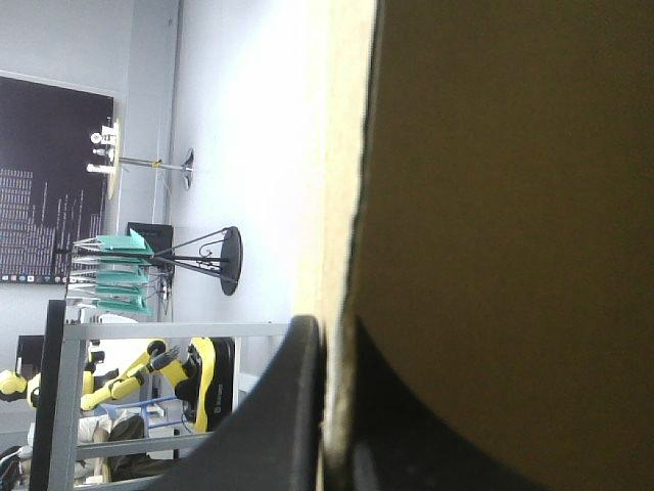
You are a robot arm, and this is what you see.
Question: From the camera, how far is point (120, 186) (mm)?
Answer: roughly 4964 millimetres

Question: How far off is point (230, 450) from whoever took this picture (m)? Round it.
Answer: roughly 0.07 metres

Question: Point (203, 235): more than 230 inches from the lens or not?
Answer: no

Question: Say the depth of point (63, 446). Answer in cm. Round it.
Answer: roughly 148 centimetres

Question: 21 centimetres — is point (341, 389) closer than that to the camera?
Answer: yes

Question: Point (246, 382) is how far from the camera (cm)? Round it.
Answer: roughly 275 centimetres

